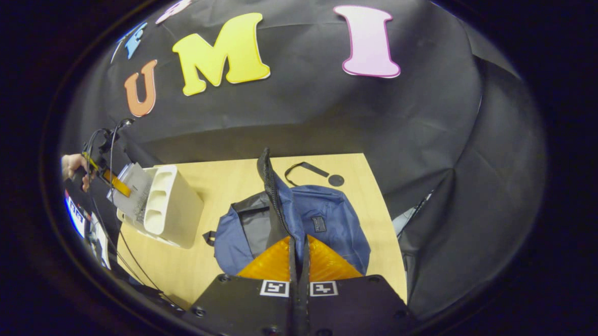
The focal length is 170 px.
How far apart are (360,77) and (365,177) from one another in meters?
0.415

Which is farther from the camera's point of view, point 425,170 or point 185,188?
point 425,170

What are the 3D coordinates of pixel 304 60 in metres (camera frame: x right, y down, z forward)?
(0.018, -0.382, 0.423)

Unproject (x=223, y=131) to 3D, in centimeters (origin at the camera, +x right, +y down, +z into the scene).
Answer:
(-30.4, -17.4, 61.7)

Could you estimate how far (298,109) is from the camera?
55.0 centimetres

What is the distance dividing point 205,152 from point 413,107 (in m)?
0.920

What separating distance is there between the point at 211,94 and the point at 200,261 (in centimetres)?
66.1

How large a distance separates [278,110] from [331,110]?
18.3 centimetres

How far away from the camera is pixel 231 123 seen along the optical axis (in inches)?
23.45

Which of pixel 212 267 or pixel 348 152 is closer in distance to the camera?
pixel 212 267

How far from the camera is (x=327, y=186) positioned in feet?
1.931

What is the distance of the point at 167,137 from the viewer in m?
0.623

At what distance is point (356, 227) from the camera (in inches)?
15.27

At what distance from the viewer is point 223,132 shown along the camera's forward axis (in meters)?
0.622

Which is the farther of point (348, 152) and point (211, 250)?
point (348, 152)

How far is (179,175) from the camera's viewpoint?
42.7 centimetres

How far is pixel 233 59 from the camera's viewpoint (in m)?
0.412
